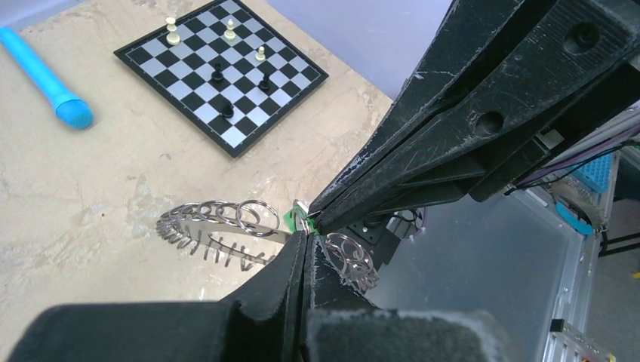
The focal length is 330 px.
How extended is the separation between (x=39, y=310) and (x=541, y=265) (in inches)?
38.28

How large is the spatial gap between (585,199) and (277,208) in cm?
84.7

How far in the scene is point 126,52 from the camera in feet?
2.068

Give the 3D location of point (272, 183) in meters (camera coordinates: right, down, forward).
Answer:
(-0.103, 0.000, 0.640)

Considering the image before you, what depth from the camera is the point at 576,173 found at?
35.61 inches

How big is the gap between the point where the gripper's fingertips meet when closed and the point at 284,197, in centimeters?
49.4

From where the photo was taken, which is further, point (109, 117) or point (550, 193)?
point (550, 193)

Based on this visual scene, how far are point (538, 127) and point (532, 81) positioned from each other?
2.5 cm

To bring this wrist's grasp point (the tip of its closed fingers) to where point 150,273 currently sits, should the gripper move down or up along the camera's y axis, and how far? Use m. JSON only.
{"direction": "down", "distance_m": 0.119}

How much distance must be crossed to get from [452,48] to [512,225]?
0.803 meters

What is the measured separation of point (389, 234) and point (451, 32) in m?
0.578

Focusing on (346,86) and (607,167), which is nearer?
(346,86)

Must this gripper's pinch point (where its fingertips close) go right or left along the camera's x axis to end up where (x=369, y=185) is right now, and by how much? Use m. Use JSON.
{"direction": "right", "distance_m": 0.026}

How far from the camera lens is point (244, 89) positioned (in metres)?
0.681

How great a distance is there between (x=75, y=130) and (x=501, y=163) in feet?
2.202

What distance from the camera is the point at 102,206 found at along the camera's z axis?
0.530 m

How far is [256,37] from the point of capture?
74.5cm

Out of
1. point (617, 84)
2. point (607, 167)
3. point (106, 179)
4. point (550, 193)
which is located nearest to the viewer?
point (617, 84)

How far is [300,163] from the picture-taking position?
677mm

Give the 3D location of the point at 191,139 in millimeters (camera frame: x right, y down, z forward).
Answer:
(-257, -84, 622)

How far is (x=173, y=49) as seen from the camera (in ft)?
2.182

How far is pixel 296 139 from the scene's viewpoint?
0.697 m

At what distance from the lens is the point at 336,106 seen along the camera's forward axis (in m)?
0.764

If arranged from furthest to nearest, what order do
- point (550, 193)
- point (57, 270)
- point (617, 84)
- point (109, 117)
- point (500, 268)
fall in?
point (550, 193), point (500, 268), point (109, 117), point (57, 270), point (617, 84)

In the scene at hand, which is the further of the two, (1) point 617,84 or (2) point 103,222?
(2) point 103,222

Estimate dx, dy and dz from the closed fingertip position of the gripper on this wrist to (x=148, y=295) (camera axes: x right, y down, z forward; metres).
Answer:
(-0.269, 0.150, 0.355)

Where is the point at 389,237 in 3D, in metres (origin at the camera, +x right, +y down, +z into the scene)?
(0.130, 0.109, 0.661)
